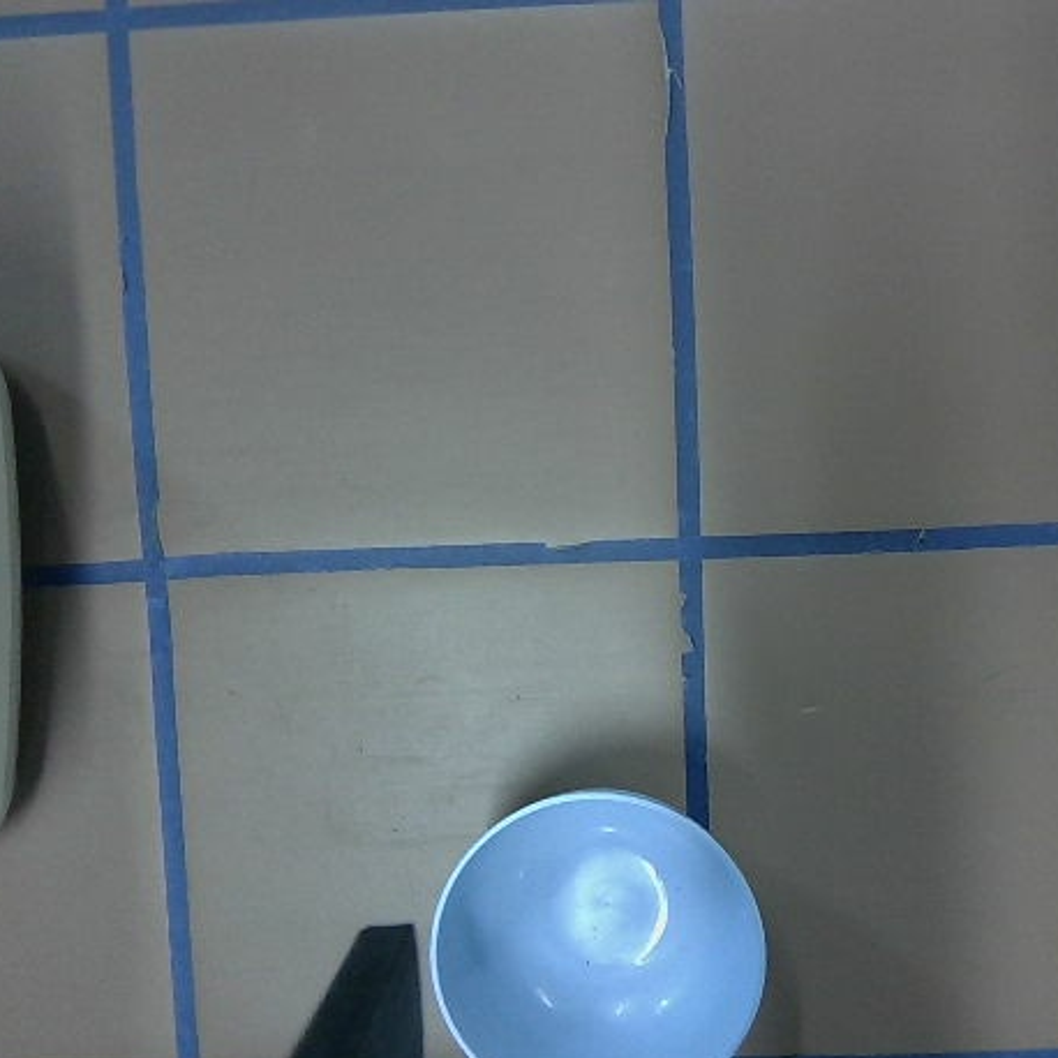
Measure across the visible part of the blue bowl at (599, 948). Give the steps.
Physical size: about 13.7 cm
Edge pixels: (433, 949), (763, 949)
Size in the image = 763 - 433 = 330 px
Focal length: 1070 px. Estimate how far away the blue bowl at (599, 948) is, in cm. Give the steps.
Distance from the camera = focal length * physical size / size in the image = 1070 * 13.7 / 330 = 44.4 cm
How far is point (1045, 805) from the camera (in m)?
0.48
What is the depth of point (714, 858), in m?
0.46
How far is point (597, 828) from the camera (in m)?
0.48
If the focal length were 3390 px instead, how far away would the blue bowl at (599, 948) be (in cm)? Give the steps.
Distance from the camera = focal length * physical size / size in the image = 3390 * 13.7 / 330 = 140.7 cm
